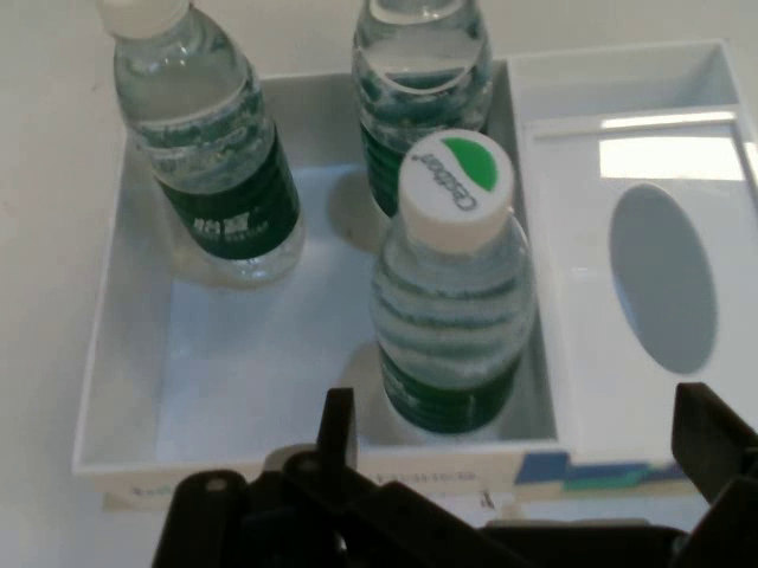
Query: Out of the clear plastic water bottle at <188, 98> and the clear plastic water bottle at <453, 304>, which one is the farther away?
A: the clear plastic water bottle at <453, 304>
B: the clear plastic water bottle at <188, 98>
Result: B: the clear plastic water bottle at <188, 98>
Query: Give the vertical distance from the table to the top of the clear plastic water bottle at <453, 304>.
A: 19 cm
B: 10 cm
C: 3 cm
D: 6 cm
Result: A: 19 cm
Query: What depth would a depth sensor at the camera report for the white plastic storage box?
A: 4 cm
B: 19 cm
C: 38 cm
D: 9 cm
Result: C: 38 cm
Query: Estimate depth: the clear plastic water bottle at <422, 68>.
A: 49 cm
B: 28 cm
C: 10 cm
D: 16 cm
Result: B: 28 cm
